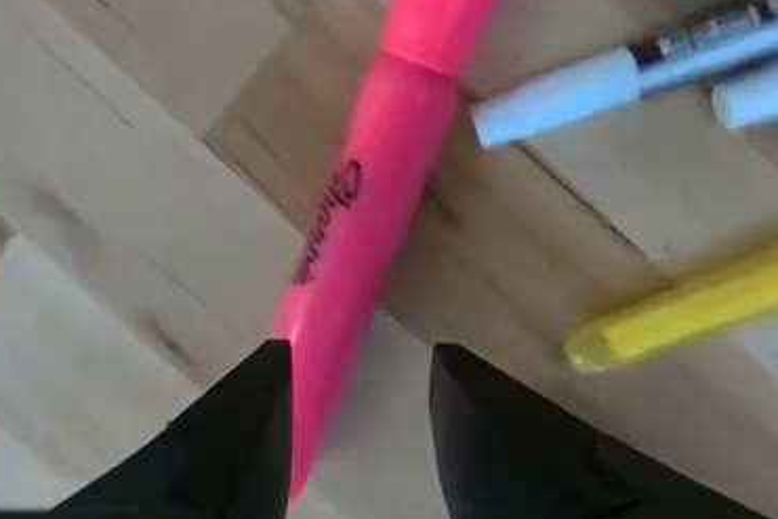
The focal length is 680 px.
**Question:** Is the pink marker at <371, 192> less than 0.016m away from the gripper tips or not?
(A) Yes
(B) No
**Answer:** (B) No

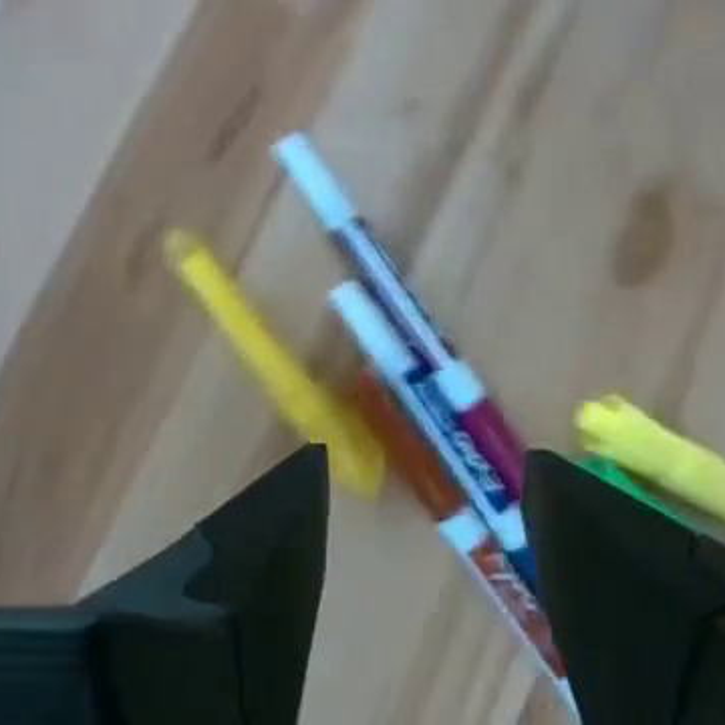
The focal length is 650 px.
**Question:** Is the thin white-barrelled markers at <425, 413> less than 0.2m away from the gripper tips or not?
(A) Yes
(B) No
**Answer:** (A) Yes

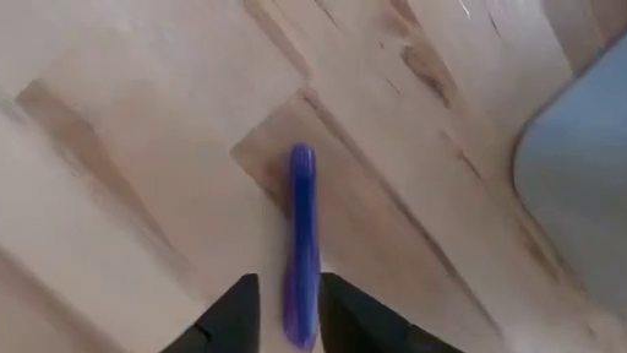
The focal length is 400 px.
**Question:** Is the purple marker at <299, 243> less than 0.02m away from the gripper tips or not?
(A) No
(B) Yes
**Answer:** (A) No

